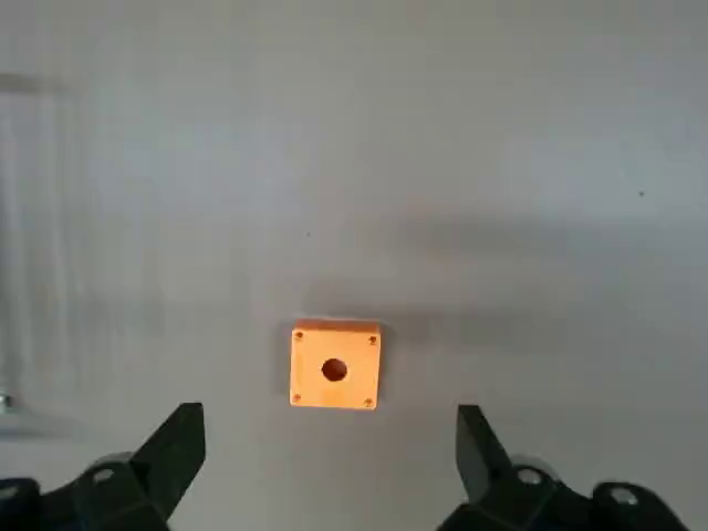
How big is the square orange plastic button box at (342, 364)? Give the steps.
Actual size ~ 7.6 cm
Opposite edges: (291, 362), (378, 366)
Apparent size = sqrt((378 - 291)**2 + (366 - 362)**2) = 87 px
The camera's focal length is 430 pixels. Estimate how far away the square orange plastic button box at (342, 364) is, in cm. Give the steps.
Distance = focal length * actual size / apparent size = 430 * 7.6 / 87 = 37.6 cm
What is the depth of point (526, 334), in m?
0.402
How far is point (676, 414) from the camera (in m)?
0.417
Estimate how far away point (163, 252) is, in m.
0.389
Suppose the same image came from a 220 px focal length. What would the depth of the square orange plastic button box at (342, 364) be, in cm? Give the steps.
Distance = focal length * actual size / apparent size = 220 * 7.6 / 87 = 19.2 cm
